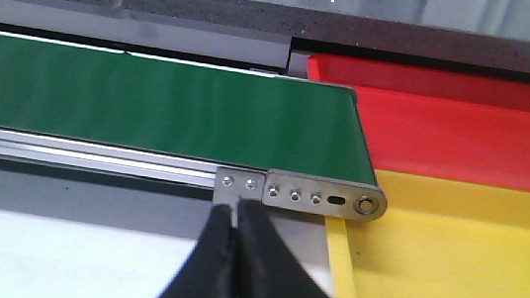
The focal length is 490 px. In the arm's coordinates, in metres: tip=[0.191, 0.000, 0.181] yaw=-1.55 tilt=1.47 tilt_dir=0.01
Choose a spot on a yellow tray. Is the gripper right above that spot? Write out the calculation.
Yellow tray: at (447, 276)
Spot straight below the gripper: below the image
Error right in the image ≈ 0.167 m
Error up in the image ≈ 0.171 m
Image right, in the arm's axes = (cos(yaw), sin(yaw)) = (cos(-1.55), sin(-1.55)) = (0.021, -1.000)
Image up, in the arm's axes = (-sin(yaw), cos(yaw)) = (1.000, 0.021)
Move = error right × image right + error up × image up = 0.167 × (0.021, -1.000) + 0.171 × (1.000, 0.021) = (0.175, -0.163) m
New position = tip + move = (0.191, 0.000) + (0.175, -0.163) = (0.366, -0.163) m
Length of the move = √(0.175² + (-0.163)²) = 0.239 m
Lined up (within 0.02 m)? 0.239 ≥ 0.02, so no
